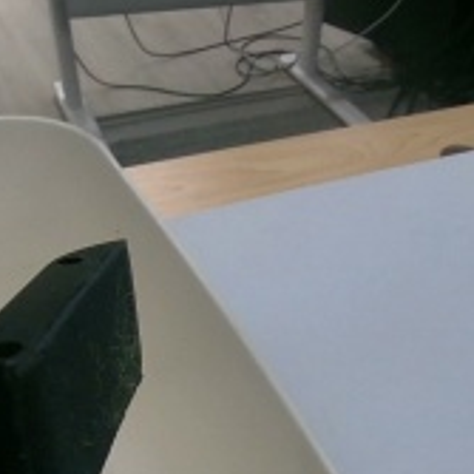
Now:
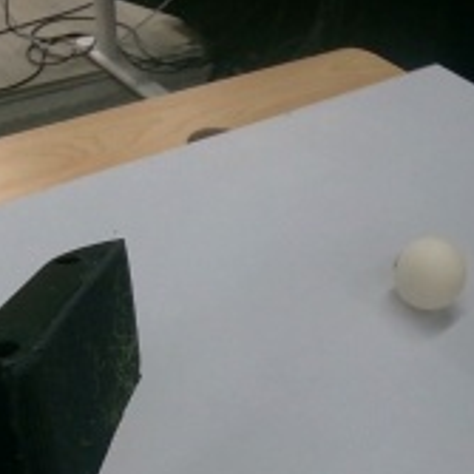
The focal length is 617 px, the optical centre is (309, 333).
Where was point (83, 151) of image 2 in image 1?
[359, 153]
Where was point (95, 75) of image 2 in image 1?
[292, 89]
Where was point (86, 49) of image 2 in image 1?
[287, 65]
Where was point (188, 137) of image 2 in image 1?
[441, 152]
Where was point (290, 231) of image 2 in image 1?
out of view
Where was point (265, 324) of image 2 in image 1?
out of view
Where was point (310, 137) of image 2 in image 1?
out of view
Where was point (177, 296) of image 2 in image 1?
[450, 271]
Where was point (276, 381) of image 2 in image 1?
out of view
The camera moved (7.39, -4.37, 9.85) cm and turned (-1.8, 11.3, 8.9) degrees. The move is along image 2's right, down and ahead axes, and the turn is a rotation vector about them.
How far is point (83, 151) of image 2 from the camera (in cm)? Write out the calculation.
Match in image 1: (359, 153)
Lens distortion: small
With the camera's turn undone = (359, 153) rotated by (1.8, -11.3, -8.9) degrees = (207, 134)
Parallax in x = 207 − 83 = 124 px
Pixels from centre = 207 − 309 = -102 px
Depth = (focal length × move right − pixels from centre × move ahead) ÷ parallax = (617 × 7.39 − (-102) × 9.85) ÷ 124 = (4559.63 − (-1004.7)) ÷ 124 = 5564.33 ÷ 124 = 44.9 cm
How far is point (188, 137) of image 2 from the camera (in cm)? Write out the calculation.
Match in image 1: (441, 152)
Lens distortion: small
With the camera's turn undone = (441, 152) rotated by (1.8, -11.3, -8.9) degrees = (288, 125)
Parallax in x = 288 − 188 = 100 px
Pixels from centre = 288 − 309 = -21 px
Depth = (focal length × move right − pixels from centre × move ahead) ÷ parallax = (617 × 7.39 − (-21) × 9.85) ÷ 100 = (4559.63 − (-206.85)) ÷ 100 = 4766.48 ÷ 100 = 47.7 cm
